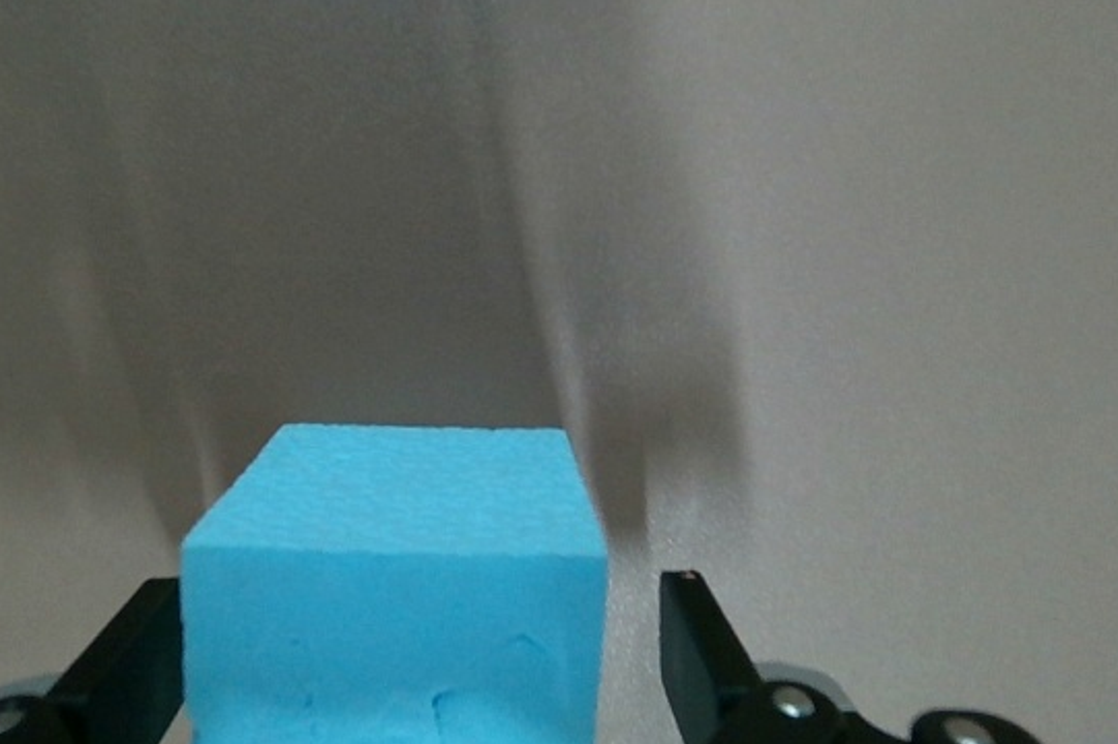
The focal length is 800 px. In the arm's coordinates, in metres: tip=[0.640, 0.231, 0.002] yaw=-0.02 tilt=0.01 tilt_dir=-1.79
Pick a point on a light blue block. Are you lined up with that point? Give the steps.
Light blue block: pixel (395, 587)
Where the gripper would land: (427, 583)
Gap right in the picture ≈ -0.001 m
Gap up in the picture ≈ 0.028 m
Picture right, in the arm's axes = (cos(yaw), sin(yaw)) = (cos(-0.02), sin(-0.02)) = (1.000, -0.020)
Picture up, in the arm's axes = (-sin(yaw), cos(yaw)) = (0.020, 1.000)
Move = gap right × picture right + gap up × picture up = -0.001 × (1.000, -0.020) + 0.028 × (0.020, 1.000) = (0.000, 0.028) m
Target = tip + move = (0.640, 0.231) + (0.000, 0.028) = (0.640, 0.259) m
Length of the move = √(0.000² + 0.028²) = 0.028 m
Lined up (within 0.02 m)? 0.028 ≥ 0.02, so no
